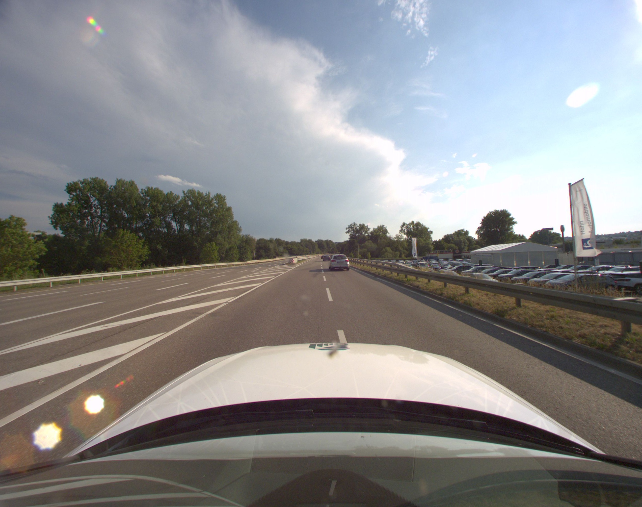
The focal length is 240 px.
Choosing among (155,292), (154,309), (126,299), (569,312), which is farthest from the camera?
(155,292)

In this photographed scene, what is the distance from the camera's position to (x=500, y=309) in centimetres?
563

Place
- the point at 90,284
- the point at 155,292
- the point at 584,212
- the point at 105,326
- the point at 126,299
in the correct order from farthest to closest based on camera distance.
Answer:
1. the point at 90,284
2. the point at 584,212
3. the point at 155,292
4. the point at 126,299
5. the point at 105,326

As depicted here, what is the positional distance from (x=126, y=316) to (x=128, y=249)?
41971 mm

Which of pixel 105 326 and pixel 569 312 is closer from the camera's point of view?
pixel 569 312

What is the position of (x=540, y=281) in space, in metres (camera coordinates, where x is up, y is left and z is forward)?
(-0.86, -6.29, 7.04)

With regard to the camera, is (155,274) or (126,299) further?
(155,274)

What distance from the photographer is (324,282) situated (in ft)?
43.7

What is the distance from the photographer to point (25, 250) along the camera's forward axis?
2488 centimetres

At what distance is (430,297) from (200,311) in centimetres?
724

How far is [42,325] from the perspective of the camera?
5.90m

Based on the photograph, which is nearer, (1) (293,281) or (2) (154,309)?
(2) (154,309)

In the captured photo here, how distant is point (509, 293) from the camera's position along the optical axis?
562cm

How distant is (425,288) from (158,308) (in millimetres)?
9138

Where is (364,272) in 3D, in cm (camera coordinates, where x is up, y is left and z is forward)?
(-165, -310, 1923)

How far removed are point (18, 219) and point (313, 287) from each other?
3516cm

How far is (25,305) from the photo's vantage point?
9.93 meters

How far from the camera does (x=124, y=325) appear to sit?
17.5ft

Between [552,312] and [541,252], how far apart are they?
54800 mm

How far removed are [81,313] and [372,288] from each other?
32.5ft

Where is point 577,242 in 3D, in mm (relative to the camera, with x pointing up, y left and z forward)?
(527, -13974, 13335)

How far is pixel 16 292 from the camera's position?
15206mm

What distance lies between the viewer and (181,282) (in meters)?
16.8
